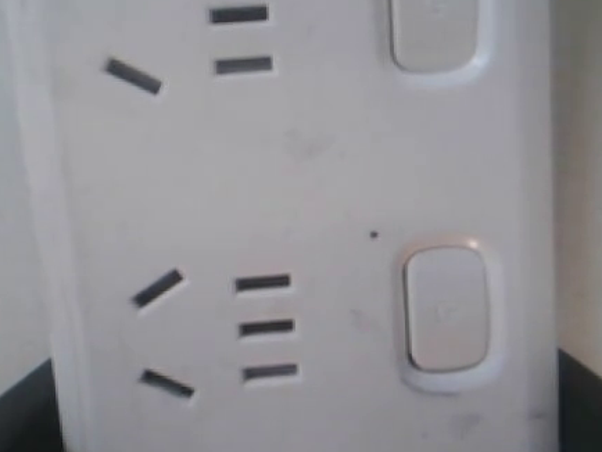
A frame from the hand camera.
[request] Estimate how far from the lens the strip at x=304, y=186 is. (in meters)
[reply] 0.086
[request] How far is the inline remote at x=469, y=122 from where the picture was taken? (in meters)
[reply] not in the image
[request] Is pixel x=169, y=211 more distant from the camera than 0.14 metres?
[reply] no
